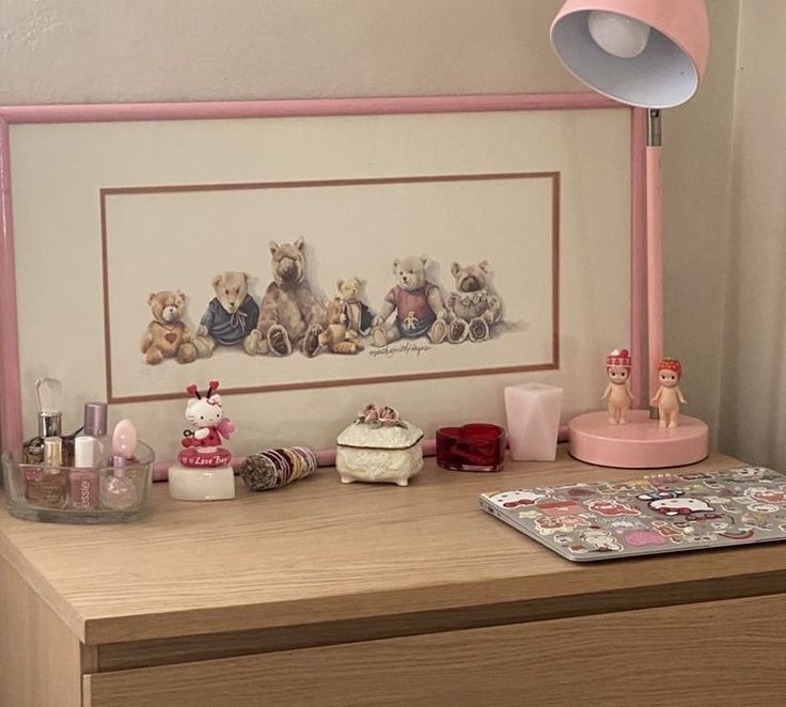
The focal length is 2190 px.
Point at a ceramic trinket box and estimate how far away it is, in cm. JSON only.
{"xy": [379, 449], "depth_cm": 224.1}
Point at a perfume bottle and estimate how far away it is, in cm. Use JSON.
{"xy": [45, 419], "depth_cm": 215.3}
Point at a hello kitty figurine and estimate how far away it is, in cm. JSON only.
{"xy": [204, 451], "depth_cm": 221.2}
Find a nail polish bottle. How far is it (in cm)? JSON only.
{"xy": [121, 474], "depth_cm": 211.8}
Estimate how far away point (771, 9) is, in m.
2.383
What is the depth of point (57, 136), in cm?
219.9
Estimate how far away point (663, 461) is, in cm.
229.6
